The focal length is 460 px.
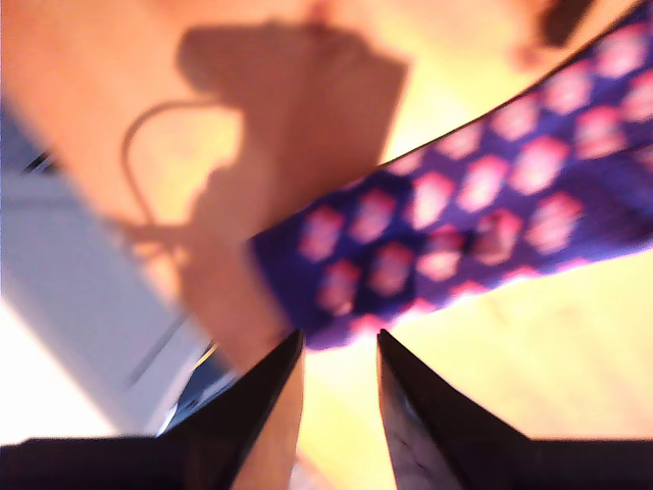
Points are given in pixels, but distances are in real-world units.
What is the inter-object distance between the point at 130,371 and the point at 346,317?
348 mm

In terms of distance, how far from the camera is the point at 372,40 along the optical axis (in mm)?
230

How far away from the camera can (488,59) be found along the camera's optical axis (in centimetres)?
23.0

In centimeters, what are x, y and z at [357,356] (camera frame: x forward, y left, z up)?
(25.9, -1.4, -6.3)

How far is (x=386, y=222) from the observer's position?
24.2cm

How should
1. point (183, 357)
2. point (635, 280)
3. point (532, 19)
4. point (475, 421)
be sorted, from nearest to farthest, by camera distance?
point (475, 421) → point (532, 19) → point (635, 280) → point (183, 357)

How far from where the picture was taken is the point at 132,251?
25.3cm

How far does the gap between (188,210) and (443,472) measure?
0.670 ft

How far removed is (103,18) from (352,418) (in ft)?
0.816

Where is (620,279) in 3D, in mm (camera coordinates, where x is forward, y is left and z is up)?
(247, -152, -18)

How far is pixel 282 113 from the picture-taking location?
0.238 m

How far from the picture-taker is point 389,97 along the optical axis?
235mm

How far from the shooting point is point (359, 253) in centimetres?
24.6

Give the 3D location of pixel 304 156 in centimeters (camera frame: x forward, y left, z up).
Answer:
(24.1, 1.5, 4.6)

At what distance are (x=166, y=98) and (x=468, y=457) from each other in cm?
22.8

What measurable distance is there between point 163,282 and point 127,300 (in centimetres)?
35.6

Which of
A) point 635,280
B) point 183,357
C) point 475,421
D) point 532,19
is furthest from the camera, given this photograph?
point 183,357

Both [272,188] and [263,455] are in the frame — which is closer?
[263,455]

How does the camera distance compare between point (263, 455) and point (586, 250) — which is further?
point (586, 250)

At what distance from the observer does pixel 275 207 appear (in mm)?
246

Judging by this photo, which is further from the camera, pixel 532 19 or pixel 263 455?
pixel 532 19

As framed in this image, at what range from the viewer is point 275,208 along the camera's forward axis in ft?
0.808

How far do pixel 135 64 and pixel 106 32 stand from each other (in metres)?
0.021
